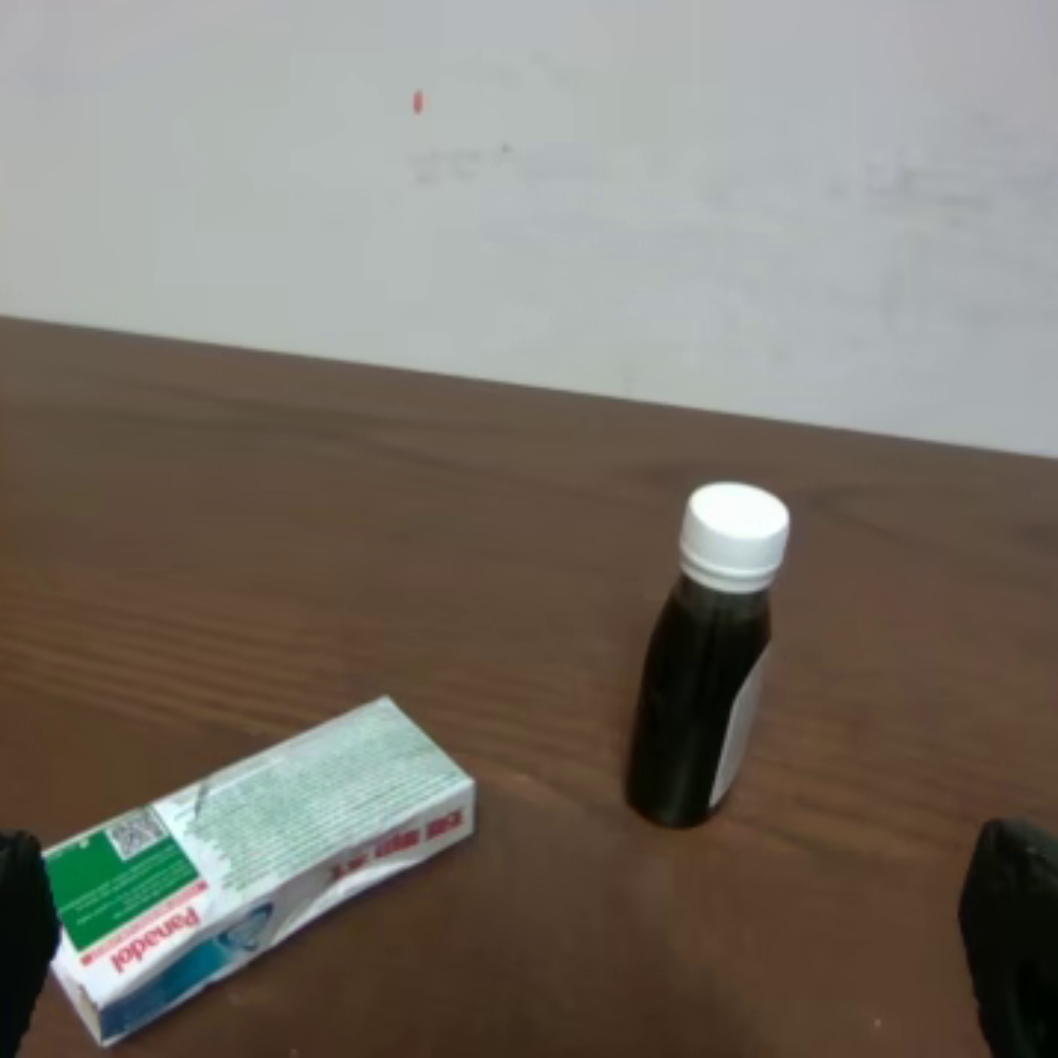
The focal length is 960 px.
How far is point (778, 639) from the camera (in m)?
0.41
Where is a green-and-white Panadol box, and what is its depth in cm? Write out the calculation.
Pixel: (258, 861)
Edges: (205, 778), (296, 933)
Span in pixels = √((296 − 205)² + (933 − 778)²) = 180 px
Physical span ≈ 5.2 cm
Distance from the camera = focal length × physical span ÷ span in pixels = 960 × 5.2 ÷ 180 = 27.7 cm
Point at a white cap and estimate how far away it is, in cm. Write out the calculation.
Pixel: (734, 536)
Edges: (734, 483), (734, 592)
Span in pixels = 592 − 483 = 109 px
Physical span ≈ 3.2 cm
Distance from the camera = focal length × physical span ÷ span in pixels = 960 × 3.2 ÷ 109 = 28.2 cm
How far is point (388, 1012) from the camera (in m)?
0.26
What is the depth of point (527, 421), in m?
0.58
